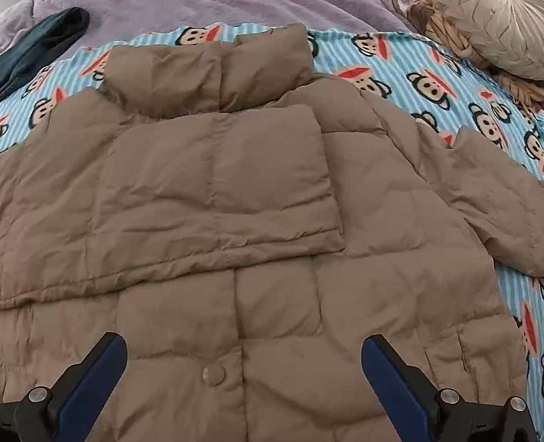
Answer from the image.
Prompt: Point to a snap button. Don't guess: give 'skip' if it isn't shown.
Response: (213, 374)

